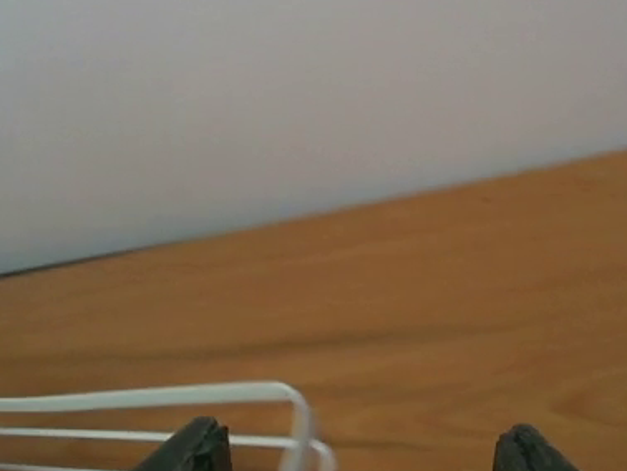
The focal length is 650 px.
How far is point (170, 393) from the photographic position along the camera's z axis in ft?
0.92

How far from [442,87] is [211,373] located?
9.89 inches

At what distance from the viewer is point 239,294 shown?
50.5 cm

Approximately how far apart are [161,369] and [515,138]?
0.994 ft

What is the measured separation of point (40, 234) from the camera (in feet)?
2.23

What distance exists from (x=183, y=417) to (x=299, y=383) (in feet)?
0.28

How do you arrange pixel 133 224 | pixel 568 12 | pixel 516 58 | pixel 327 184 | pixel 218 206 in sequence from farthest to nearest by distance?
pixel 133 224
pixel 218 206
pixel 327 184
pixel 516 58
pixel 568 12

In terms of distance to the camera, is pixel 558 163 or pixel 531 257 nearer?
pixel 531 257

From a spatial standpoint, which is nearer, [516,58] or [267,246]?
[516,58]

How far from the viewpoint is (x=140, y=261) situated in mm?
611

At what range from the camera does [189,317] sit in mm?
512

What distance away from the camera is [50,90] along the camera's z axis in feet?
1.74

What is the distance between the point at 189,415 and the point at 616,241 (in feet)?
0.95

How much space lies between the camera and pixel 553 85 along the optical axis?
407 millimetres

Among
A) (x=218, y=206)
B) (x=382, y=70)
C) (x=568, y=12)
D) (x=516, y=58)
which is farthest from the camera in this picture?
(x=218, y=206)

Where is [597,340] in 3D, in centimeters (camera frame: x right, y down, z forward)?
(14.9, 5.5, 33.1)

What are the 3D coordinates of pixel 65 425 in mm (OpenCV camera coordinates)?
(-180, 139, 486)

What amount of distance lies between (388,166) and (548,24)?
0.523ft

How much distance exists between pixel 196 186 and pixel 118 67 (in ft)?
0.39

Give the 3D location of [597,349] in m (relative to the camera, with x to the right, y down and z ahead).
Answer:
(0.148, 0.059, 0.328)

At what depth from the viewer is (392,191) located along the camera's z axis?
510 mm

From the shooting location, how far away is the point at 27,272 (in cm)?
73.9

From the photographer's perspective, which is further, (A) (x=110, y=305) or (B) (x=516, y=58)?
(A) (x=110, y=305)
